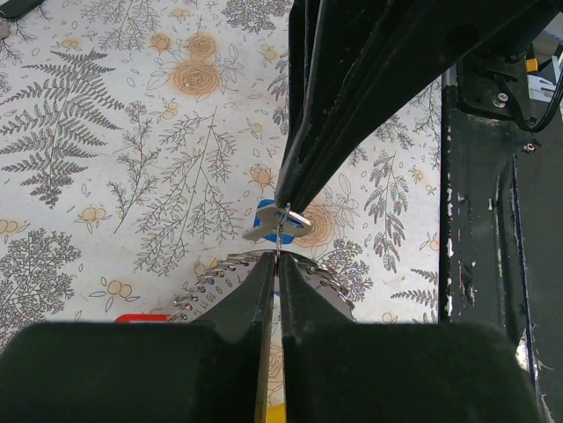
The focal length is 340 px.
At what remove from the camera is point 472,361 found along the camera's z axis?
0.104 feet

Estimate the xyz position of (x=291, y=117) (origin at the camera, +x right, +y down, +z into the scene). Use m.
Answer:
(0.003, -0.039, 0.134)

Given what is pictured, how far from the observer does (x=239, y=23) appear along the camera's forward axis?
1.136 feet

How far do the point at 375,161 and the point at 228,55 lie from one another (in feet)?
0.570

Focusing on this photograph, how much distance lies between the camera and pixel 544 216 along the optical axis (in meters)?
0.288

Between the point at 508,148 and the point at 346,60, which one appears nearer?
the point at 346,60

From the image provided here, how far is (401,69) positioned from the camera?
0.284ft

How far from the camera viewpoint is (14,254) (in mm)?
234

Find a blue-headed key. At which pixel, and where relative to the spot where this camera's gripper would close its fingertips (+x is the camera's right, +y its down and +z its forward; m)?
[274,222], offset (0.000, -0.016, -0.005)

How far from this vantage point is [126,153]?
0.899 feet

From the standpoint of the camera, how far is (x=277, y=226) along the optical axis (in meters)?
0.145

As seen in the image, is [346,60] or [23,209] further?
[23,209]

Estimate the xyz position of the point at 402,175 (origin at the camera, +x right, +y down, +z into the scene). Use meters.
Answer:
(0.102, -0.035, 0.294)

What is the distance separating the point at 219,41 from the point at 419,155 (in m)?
0.220

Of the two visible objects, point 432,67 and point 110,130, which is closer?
point 432,67

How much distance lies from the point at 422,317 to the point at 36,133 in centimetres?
33.3

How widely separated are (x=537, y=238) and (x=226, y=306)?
296 millimetres

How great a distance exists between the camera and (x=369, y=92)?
0.093 meters
